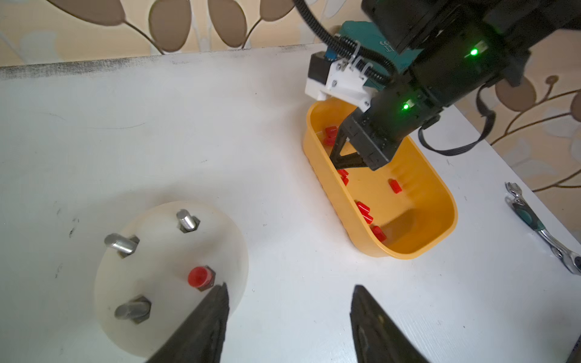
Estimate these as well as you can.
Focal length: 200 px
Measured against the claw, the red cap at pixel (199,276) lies left.
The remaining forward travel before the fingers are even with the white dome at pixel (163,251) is 4 cm.
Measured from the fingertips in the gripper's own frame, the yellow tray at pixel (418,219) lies 21 cm right, 11 cm down and 20 cm forward.
